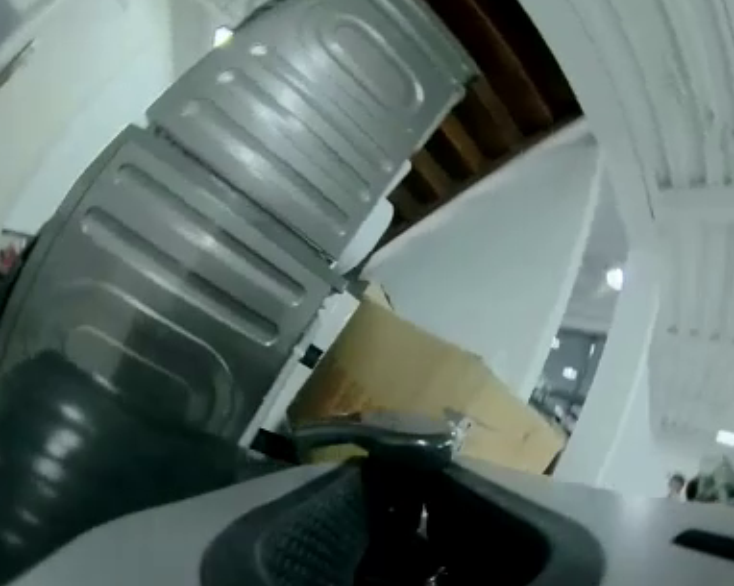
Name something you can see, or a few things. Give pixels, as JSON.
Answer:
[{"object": "dark soap dispenser", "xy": [404, 538]}]

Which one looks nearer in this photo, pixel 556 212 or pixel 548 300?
pixel 548 300

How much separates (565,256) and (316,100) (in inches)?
45.44

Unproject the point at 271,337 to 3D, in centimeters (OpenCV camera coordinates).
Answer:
(-18.7, 8.5, 55.5)

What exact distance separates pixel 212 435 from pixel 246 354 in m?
0.178

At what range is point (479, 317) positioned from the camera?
1.286m

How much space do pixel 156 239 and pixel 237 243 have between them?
0.141 m

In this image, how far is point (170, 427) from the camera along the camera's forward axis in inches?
18.05

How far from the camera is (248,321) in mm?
531

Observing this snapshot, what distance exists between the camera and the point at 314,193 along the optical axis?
577 millimetres

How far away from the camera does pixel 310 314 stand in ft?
1.942

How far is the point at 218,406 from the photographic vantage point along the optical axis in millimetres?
506

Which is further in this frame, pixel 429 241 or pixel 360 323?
pixel 429 241

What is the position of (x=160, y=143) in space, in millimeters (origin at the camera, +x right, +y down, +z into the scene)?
(-364, -267, 433)

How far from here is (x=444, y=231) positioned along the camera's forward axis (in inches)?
76.18

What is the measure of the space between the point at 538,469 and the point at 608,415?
3.525ft

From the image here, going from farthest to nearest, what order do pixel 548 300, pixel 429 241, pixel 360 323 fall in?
pixel 429 241 → pixel 548 300 → pixel 360 323

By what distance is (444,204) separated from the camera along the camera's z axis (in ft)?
6.206
